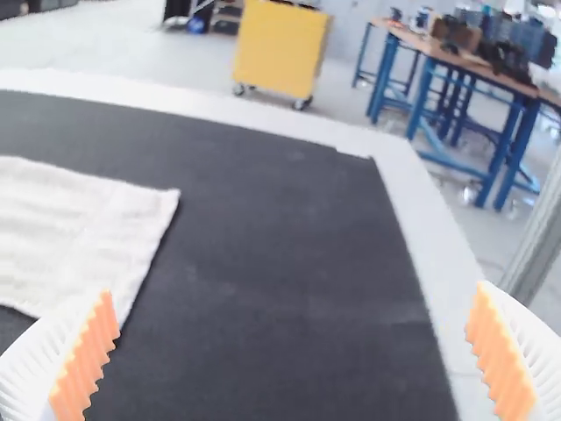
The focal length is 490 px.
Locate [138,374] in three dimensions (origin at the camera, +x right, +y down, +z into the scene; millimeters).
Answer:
(-112, 116, 332)

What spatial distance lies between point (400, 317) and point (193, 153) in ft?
1.348

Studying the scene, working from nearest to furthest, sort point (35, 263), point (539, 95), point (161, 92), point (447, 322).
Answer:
point (35, 263) → point (447, 322) → point (161, 92) → point (539, 95)

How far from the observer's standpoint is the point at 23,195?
1.609 feet

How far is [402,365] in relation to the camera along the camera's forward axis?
42.0 cm

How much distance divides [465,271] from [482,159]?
3.811 meters

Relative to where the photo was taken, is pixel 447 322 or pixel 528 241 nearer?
pixel 447 322

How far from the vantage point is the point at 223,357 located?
0.376 m

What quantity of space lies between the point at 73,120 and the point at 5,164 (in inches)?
8.99

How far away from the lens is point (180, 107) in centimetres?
94.2

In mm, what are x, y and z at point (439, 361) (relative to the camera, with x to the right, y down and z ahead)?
(149, 138, 434)

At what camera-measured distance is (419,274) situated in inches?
23.38

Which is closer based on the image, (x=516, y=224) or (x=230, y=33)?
(x=516, y=224)

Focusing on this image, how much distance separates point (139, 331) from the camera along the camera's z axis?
14.69 inches

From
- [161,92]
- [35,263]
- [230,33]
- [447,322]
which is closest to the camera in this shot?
[35,263]

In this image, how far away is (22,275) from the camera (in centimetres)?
37.9

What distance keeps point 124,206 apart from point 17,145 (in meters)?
0.248

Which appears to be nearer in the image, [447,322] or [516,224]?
[447,322]

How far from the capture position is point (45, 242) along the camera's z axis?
0.431 m

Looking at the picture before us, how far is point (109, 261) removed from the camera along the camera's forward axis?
43.7 cm

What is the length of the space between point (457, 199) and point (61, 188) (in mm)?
3206

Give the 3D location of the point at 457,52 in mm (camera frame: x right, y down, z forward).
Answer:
(965, -959, 2433)

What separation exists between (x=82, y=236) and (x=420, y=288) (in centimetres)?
38.4
